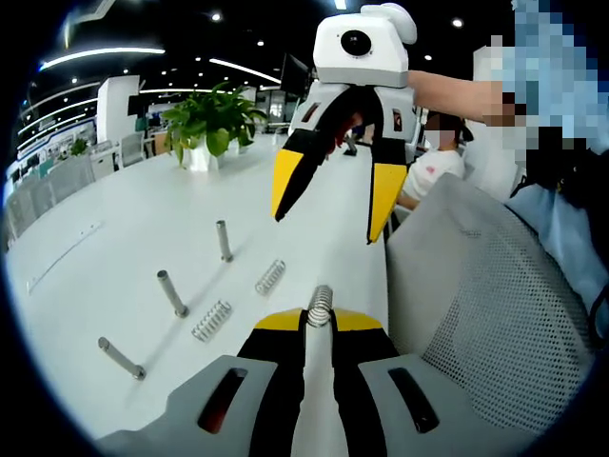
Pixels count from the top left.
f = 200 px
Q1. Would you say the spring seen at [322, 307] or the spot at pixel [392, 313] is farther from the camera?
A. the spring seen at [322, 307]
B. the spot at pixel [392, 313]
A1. B

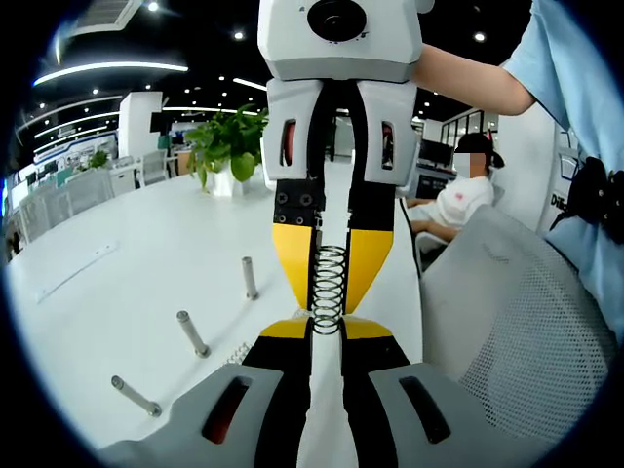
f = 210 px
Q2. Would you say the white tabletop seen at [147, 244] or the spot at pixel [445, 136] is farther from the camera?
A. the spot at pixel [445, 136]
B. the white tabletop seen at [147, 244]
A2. A

